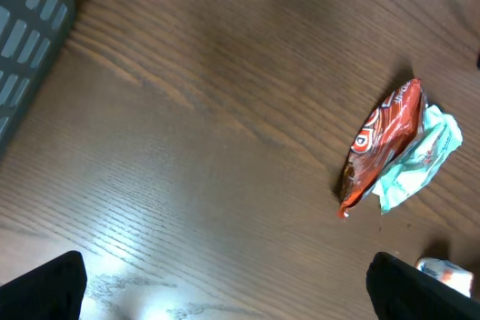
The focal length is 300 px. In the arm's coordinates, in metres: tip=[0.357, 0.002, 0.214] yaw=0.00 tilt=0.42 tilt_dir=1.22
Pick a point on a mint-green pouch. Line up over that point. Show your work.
Mint-green pouch: pixel (408, 173)
Where the gripper would land: (193, 182)
Offset right in the picture ≈ 0.218 m
Offset up in the picture ≈ 0.013 m
Picture right, in the arm's axes = (cos(yaw), sin(yaw)) = (cos(0.00), sin(0.00)) = (1.000, 0.000)
Picture up, in the arm's axes = (-sin(yaw), cos(yaw)) = (0.000, 1.000)
Move = offset right × picture right + offset up × picture up = 0.218 × (1.000, 0.000) + 0.013 × (0.000, 1.000) = (0.218, 0.013) m
Target = tip + move = (0.357, 0.002) + (0.218, 0.013) = (0.575, 0.015) m
Length of the move = √(0.218² + 0.013²) = 0.218 m
Lined up before the move (within 0.02 m)? 0.218 ≥ 0.02, so no
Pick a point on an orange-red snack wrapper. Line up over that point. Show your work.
Orange-red snack wrapper: pixel (392, 128)
Where the gripper would land: (193, 182)
Offset right in the picture ≈ 0.208 m
Offset up in the picture ≈ 0.059 m
Picture right, in the arm's axes = (cos(yaw), sin(yaw)) = (cos(0.00), sin(0.00)) = (1.000, 0.000)
Picture up, in the arm's axes = (-sin(yaw), cos(yaw)) = (0.000, 1.000)
Move = offset right × picture right + offset up × picture up = 0.208 × (1.000, 0.000) + 0.059 × (0.000, 1.000) = (0.208, 0.059) m
Target = tip + move = (0.357, 0.002) + (0.208, 0.059) = (0.565, 0.061) m
Length of the move = √(0.208² + 0.059²) = 0.216 m
Lined up before the move (within 0.02 m)? 0.216 ≥ 0.02, so no
